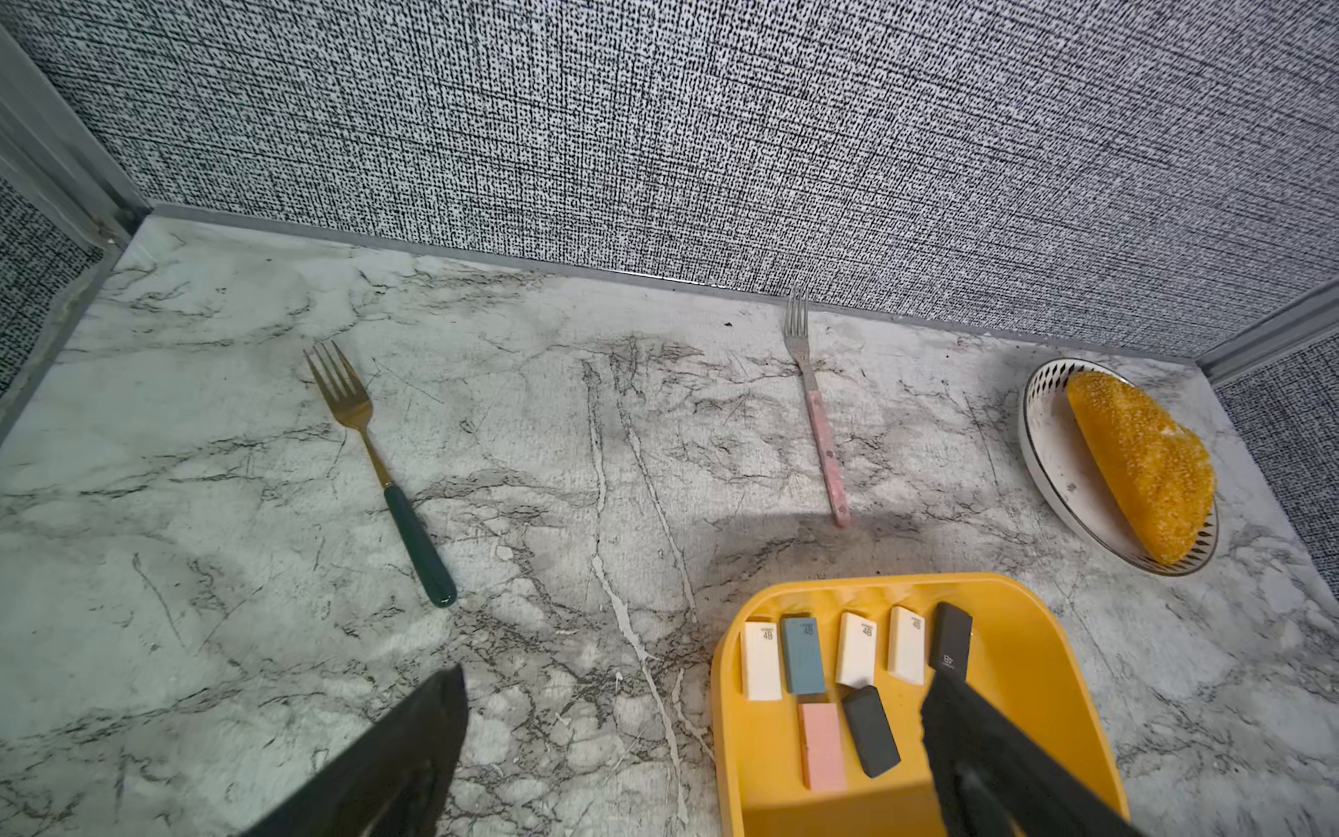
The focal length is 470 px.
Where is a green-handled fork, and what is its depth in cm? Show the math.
Pixel: (341, 388)
Edge pixels: (318, 343), (453, 601)
Size in the image = √((453 − 318)² + (601 − 343)²) = 291 px
Actual size ≈ 20.5 cm
Depth = focal length × actual size / size in the image = 470 × 20.5 / 291 = 33.1 cm
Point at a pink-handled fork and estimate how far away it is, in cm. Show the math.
Pixel: (797, 309)
Edge pixels: (790, 297), (837, 525)
Size in the image = √((837 − 790)² + (525 − 297)²) = 233 px
Actual size ≈ 21.1 cm
Depth = focal length × actual size / size in the image = 470 × 21.1 / 233 = 42.6 cm
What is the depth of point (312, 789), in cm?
6.2
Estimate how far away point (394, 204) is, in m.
0.390
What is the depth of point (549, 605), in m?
0.303
